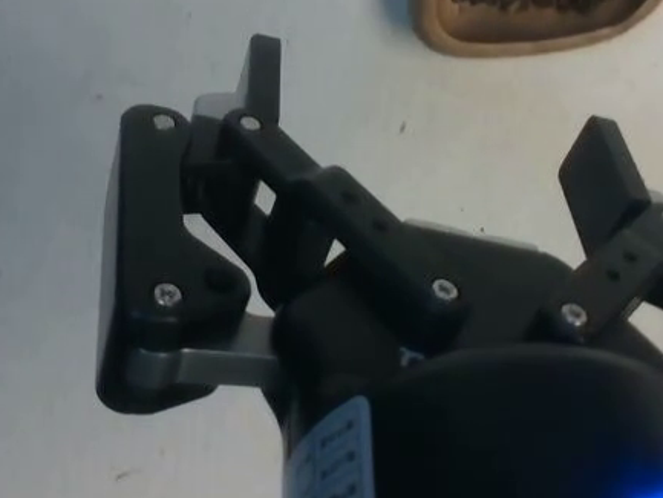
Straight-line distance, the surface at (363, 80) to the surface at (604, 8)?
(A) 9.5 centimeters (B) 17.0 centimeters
A
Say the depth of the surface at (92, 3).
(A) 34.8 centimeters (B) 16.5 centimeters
A
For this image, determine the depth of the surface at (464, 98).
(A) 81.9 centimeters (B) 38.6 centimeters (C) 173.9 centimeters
B
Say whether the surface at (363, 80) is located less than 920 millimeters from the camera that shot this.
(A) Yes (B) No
A
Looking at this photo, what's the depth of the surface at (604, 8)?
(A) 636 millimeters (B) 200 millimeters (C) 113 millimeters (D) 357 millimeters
D
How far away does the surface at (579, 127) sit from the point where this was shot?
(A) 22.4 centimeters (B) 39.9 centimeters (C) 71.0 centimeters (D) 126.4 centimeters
B
